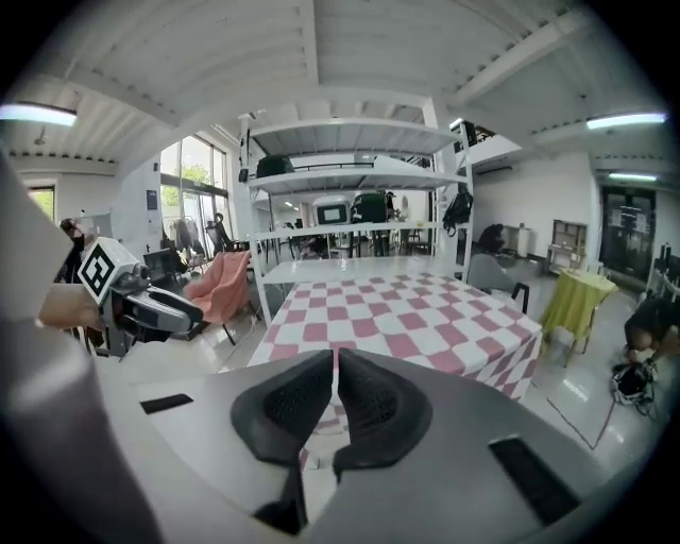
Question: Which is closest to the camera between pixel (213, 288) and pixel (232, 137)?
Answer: pixel (213, 288)

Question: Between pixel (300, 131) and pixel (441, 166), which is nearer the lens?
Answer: pixel (300, 131)

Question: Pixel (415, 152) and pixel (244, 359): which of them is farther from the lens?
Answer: pixel (415, 152)

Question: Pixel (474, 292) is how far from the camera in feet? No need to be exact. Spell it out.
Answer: two feet

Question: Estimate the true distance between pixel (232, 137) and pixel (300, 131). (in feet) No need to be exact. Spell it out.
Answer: twenty-one feet

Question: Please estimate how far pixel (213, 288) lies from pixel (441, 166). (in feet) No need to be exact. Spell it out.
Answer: ten feet

